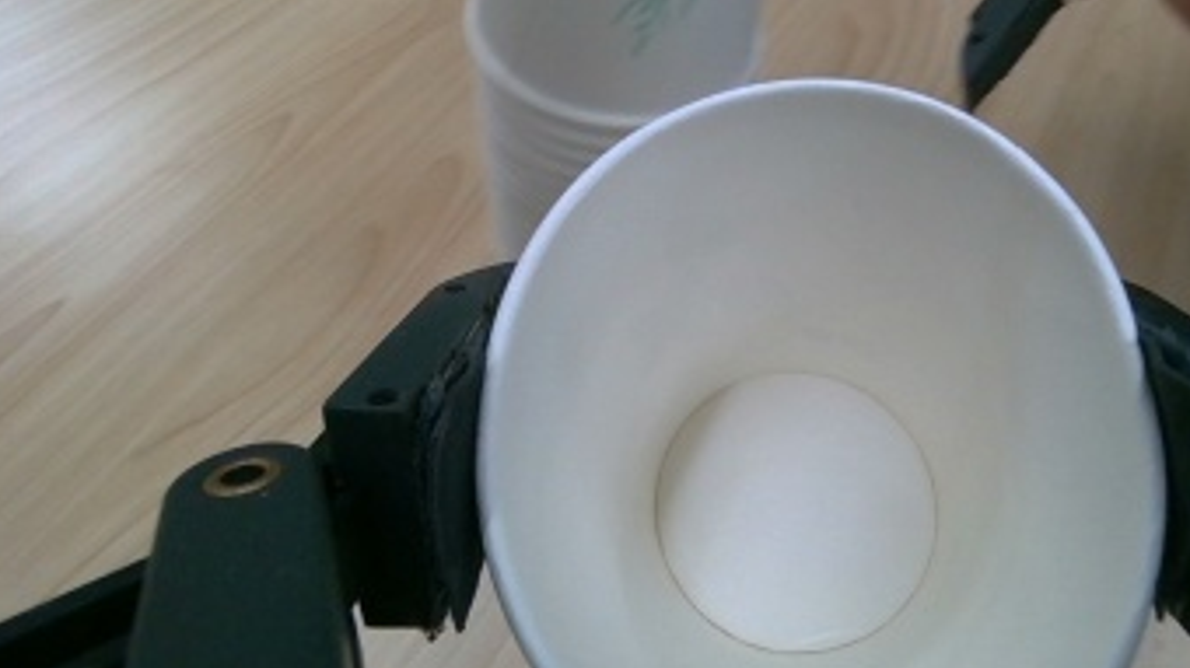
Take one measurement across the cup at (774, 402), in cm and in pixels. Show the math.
Physical span ≈ 6.8 cm
Endpoints: (484, 402), (1149, 402)
Span in pixels = 1149 - 484 = 665 px
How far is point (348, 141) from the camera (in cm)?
28.5
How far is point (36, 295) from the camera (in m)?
0.23
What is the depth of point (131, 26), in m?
0.30
